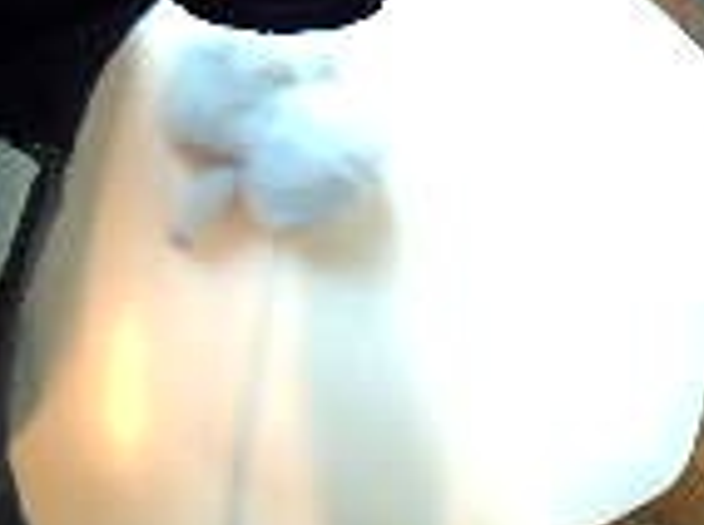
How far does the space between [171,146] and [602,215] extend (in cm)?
40.4

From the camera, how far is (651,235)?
0.372 m

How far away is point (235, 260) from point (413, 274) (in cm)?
13.0

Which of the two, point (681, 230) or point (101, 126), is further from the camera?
point (681, 230)

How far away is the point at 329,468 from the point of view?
27.1cm

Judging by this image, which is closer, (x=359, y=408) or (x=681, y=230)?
(x=359, y=408)

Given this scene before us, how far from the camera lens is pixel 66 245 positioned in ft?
0.724

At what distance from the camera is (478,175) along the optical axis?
29.7 cm

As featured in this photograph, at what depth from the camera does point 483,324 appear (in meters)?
0.303

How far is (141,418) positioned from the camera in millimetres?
234

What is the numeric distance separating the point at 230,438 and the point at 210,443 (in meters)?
0.015

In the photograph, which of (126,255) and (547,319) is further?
(547,319)

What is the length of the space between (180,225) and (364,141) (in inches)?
5.16

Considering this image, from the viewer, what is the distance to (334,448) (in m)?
0.272

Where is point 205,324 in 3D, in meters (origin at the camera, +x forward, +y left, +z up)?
(0.245, 0.098, -0.042)

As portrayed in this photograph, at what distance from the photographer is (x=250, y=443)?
0.830ft

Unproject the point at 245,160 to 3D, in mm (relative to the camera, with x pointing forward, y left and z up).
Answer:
(210, 63, 58)

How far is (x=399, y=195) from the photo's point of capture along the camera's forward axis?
10.94 inches

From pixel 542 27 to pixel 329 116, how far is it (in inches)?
11.53

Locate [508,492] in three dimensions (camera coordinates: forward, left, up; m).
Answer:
(0.319, -0.149, -0.235)

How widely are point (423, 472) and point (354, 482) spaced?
0.062 meters
